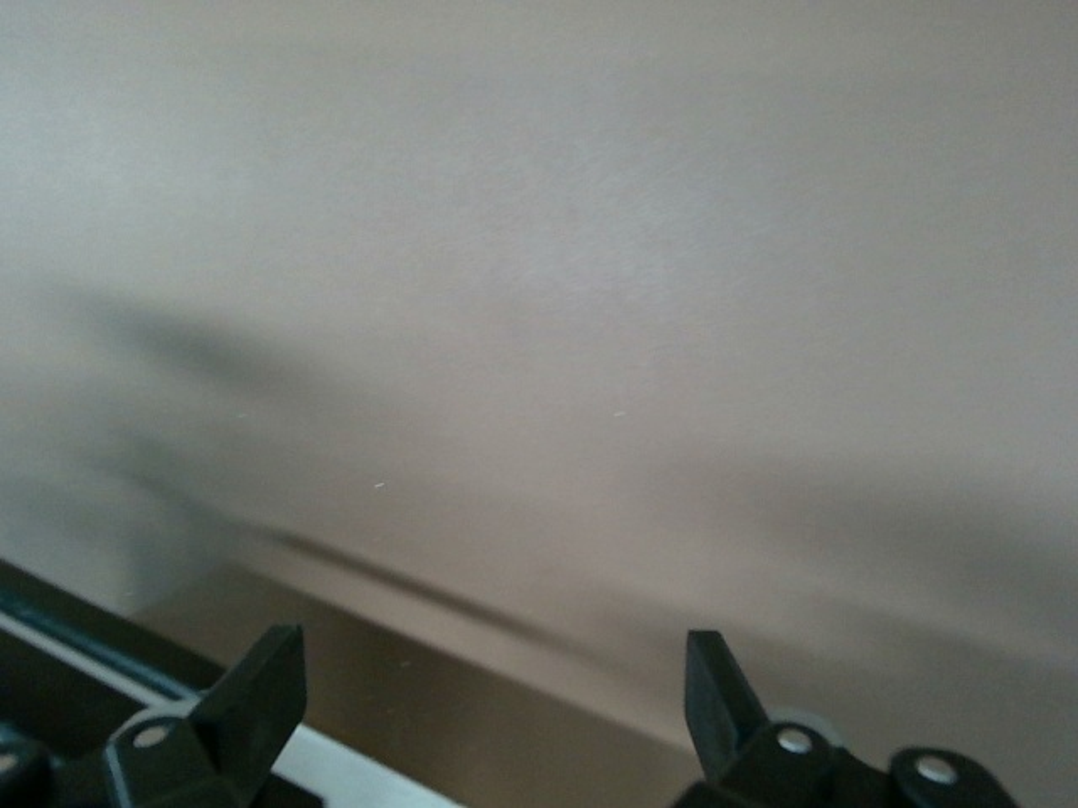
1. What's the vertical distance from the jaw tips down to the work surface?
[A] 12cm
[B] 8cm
A
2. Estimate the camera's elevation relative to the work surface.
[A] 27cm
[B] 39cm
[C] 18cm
A
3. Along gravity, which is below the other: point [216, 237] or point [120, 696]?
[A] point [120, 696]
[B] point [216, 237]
B
